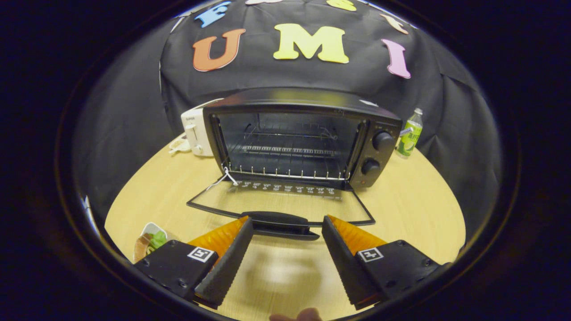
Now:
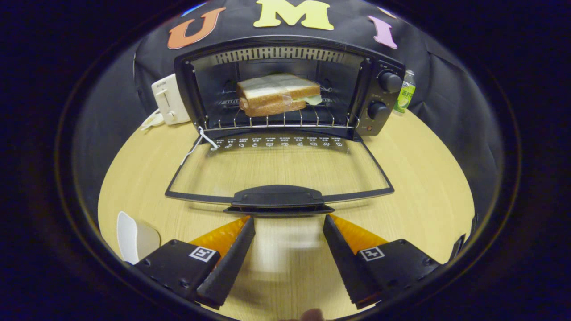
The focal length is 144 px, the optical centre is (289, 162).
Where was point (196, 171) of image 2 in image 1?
[219, 200]
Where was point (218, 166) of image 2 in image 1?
[237, 199]
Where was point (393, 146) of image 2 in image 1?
[386, 192]
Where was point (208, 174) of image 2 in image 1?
[228, 204]
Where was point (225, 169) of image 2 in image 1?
[243, 203]
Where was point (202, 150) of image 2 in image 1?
[224, 185]
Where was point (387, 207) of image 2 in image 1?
hidden
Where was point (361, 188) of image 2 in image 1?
hidden
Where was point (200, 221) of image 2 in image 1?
hidden
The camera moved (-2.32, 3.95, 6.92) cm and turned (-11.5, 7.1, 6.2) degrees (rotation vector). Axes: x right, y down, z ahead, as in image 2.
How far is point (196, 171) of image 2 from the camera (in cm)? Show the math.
Match in image 1: (219, 200)
Lens distortion: too large to triangulate
Depth: about 18.7 cm
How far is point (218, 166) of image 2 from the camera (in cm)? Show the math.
Match in image 1: (237, 199)
Lens distortion: too large to triangulate
Depth: about 19.6 cm
